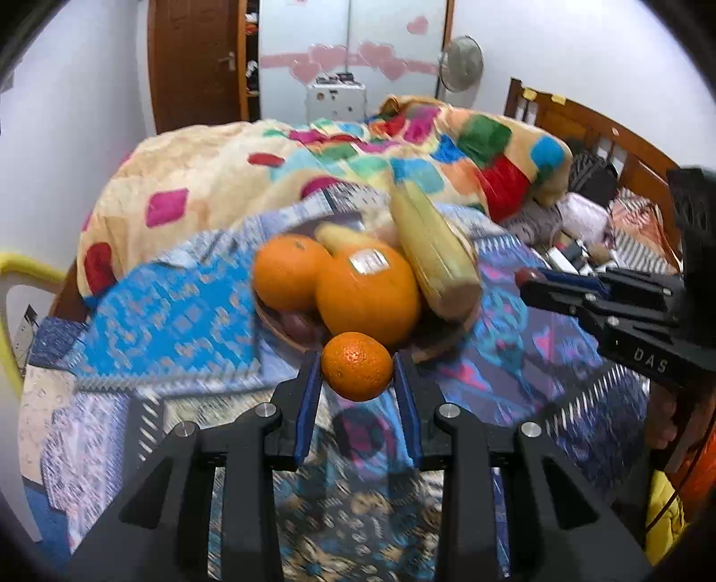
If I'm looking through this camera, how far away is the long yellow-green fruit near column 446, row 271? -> Around 14.6 cm
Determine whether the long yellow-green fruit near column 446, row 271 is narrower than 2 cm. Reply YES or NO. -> NO
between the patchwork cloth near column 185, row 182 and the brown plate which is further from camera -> The patchwork cloth
